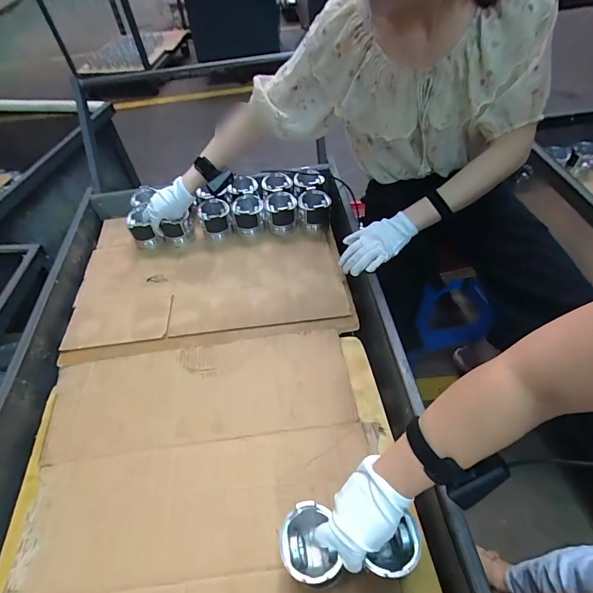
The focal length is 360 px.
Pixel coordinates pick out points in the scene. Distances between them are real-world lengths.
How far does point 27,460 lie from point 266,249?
0.673 metres

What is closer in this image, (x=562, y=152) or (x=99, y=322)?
(x=99, y=322)

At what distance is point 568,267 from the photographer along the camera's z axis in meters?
0.995

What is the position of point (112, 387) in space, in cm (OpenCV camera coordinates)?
(-36.5, 18.1, 68.5)

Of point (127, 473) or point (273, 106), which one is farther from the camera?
point (273, 106)

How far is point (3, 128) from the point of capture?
5.099 feet

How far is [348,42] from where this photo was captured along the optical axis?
2.555 feet

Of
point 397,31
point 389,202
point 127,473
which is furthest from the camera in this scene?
point 389,202

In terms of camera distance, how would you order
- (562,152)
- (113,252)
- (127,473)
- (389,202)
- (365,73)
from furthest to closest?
(562,152) → (389,202) → (113,252) → (365,73) → (127,473)

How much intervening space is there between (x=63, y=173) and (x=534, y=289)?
1.536 meters

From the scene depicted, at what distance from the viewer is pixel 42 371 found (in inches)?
28.63

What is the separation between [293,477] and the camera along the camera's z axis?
1.935ft

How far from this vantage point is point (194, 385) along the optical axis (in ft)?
2.266

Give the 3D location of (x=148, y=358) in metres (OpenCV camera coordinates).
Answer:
(-0.310, 0.130, 0.730)

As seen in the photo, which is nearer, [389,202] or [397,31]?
[397,31]

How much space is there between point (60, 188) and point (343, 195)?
97.8 cm

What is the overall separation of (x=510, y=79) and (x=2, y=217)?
134.2 centimetres

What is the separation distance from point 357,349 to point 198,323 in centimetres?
35.1

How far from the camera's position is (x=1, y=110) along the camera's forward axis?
145.3 centimetres

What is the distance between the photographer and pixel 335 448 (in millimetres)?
619

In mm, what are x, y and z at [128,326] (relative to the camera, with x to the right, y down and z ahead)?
(-380, 69, 787)

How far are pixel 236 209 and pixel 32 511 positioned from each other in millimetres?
749

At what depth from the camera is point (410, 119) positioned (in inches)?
31.98
